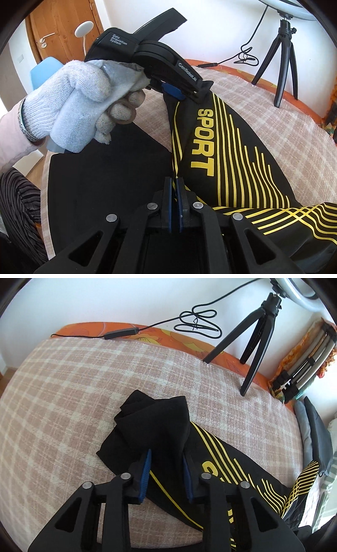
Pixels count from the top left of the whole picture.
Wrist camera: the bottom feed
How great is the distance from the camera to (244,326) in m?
0.140

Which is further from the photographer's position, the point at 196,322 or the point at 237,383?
the point at 237,383

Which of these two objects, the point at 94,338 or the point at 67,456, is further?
the point at 94,338

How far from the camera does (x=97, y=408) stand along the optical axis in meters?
0.135

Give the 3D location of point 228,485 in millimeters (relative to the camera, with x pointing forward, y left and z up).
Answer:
(66, -39, -42)

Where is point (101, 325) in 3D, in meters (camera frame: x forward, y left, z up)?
(0.235, 0.164, 0.234)

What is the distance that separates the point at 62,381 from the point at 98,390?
0.070 metres

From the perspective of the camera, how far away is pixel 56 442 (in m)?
0.107

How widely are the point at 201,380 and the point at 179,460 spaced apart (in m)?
0.127

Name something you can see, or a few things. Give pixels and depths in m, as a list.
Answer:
- plaid-covered bed [84,383]: 0.145 m
- black tripod [257,334]: 0.166 m

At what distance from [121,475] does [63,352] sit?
9.76 inches

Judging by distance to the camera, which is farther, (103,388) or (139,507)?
(103,388)

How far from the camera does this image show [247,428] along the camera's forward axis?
0.171 meters

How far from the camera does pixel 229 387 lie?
198 mm

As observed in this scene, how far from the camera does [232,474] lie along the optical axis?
0.125 m

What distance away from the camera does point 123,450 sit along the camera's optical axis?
11.9 cm

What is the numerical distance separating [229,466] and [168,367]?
0.157 meters

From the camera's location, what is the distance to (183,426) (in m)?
0.121
